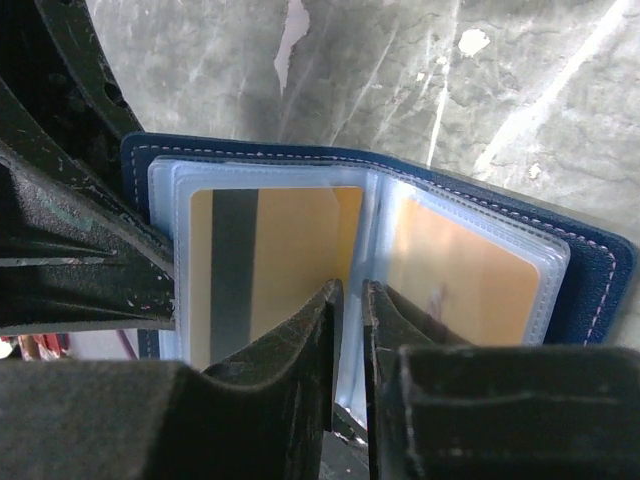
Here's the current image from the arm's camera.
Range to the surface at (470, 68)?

11.1 cm

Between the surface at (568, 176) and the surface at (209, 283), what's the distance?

10.3 cm

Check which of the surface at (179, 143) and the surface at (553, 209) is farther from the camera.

the surface at (179, 143)

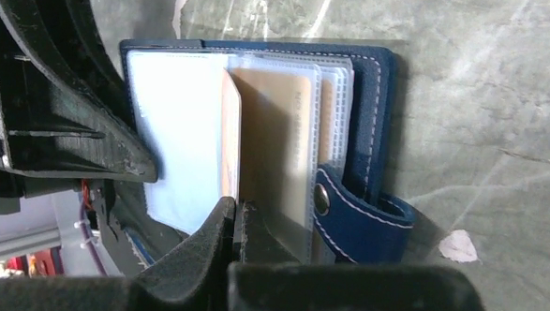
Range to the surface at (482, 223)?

10.4 cm

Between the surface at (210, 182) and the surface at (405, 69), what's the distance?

10.9 cm

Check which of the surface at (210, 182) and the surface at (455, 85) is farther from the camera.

the surface at (210, 182)

